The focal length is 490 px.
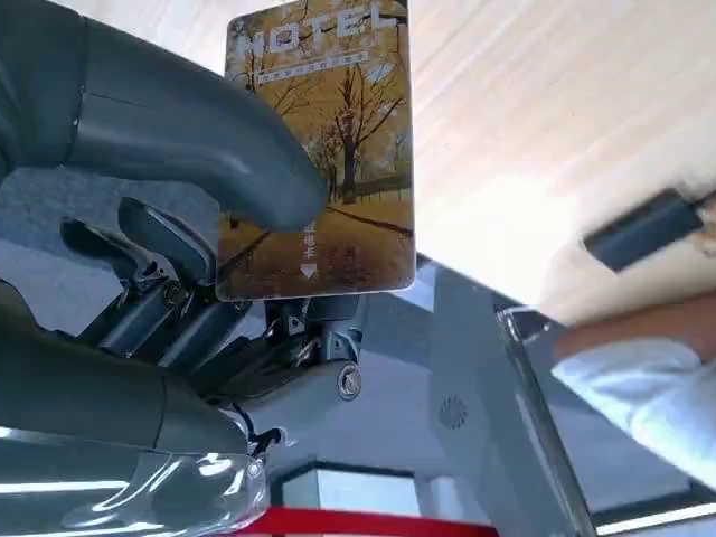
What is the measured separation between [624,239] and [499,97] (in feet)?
0.418

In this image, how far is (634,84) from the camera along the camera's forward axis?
8.35 inches

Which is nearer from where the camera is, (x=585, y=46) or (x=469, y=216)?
(x=585, y=46)

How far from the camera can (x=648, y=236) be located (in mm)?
282

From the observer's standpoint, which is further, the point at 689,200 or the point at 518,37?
the point at 689,200

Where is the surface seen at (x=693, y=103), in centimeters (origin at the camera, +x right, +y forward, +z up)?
(14.5, 22.3, 7.2)

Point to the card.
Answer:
(323,147)

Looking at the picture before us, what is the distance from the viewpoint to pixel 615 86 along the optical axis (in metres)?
0.213

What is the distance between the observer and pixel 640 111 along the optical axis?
223mm

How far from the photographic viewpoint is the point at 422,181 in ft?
0.798

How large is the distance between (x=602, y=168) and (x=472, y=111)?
7.8 centimetres

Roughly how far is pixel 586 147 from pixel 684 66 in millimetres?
45

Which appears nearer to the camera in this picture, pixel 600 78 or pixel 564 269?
pixel 600 78

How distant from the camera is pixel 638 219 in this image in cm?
27.4

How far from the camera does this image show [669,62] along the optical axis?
206 millimetres

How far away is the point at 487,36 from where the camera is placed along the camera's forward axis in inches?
7.45

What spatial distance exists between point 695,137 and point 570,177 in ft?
0.180

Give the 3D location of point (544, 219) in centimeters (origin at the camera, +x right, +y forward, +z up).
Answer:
(10.0, 27.1, 2.6)
